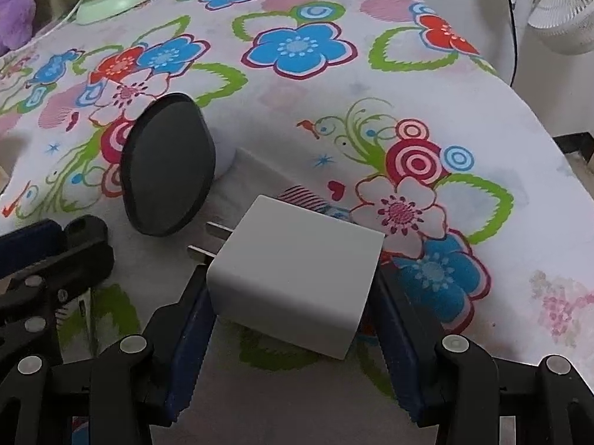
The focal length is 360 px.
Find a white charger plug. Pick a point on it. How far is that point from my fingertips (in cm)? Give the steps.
Where the fingertips would meet: pixel (296, 282), depth ≈ 12.9 cm
White charger plug: pixel (297, 277), depth ≈ 9.8 cm
Ahead = object depth − fingertip depth = 9.8 − 12.9 = -3.1 cm
Right of the fingertips ≈ 0.0 cm
Down from the fingertips ≈ -1.0 cm
Total distance = √(ahead² + right² + down²) = √((-3.1)² + 0.0² + (-1.0)²) = 3.3 cm
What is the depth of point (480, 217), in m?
0.137
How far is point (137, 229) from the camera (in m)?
0.148
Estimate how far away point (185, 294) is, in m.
0.098
